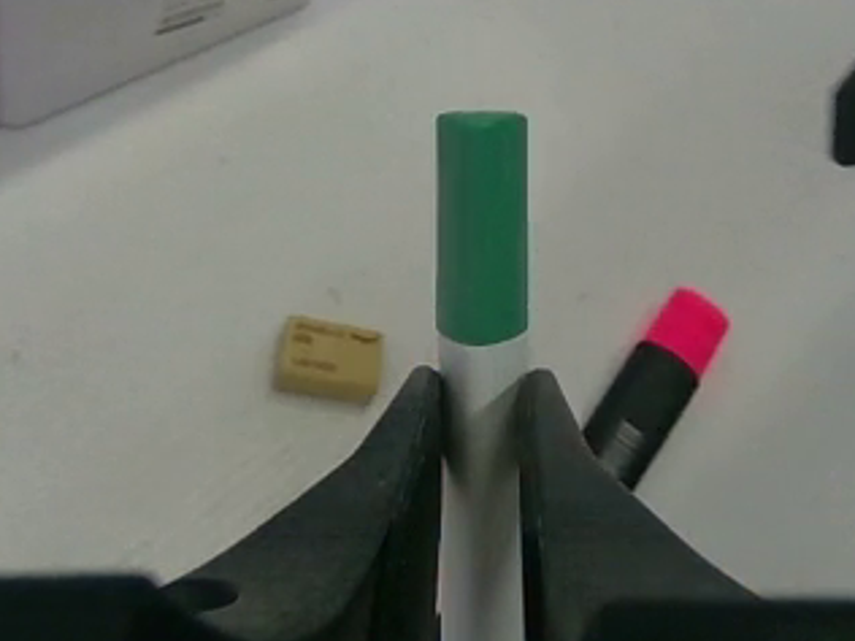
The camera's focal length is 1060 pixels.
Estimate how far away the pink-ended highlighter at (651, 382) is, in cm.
37.8
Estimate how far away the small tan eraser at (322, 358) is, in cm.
32.9
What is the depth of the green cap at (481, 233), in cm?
13.8
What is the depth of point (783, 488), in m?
0.384
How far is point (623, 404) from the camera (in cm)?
36.2
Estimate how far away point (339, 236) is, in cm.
37.7
